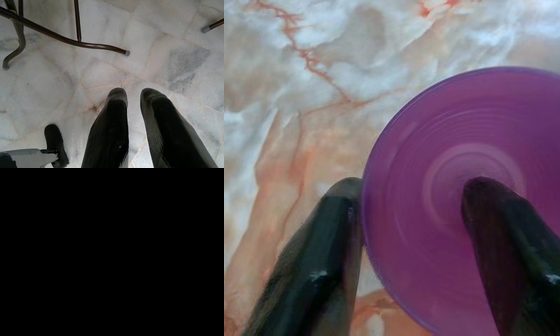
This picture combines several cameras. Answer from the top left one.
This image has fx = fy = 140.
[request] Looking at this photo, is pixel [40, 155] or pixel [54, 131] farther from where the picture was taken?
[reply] pixel [54, 131]
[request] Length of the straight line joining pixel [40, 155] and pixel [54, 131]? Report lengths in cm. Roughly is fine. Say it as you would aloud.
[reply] fifteen centimetres
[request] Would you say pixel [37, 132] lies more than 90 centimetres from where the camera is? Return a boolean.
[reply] false
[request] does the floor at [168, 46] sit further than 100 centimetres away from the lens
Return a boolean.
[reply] false
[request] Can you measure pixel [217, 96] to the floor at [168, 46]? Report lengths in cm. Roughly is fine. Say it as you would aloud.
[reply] thirty-two centimetres
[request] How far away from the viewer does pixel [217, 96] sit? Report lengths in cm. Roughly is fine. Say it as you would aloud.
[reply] sixty-three centimetres
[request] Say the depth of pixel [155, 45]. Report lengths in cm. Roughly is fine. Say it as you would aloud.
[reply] seventy centimetres
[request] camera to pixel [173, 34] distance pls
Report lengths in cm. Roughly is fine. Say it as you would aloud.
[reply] seventy centimetres
